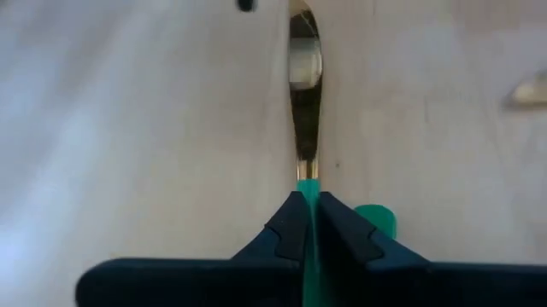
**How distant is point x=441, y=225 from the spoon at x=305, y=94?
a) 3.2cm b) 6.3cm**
b

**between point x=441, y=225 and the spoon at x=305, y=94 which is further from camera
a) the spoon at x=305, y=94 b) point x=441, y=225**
a

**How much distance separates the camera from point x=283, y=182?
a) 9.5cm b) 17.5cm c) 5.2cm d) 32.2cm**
a

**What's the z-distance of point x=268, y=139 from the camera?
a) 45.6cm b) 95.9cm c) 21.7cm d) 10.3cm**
d

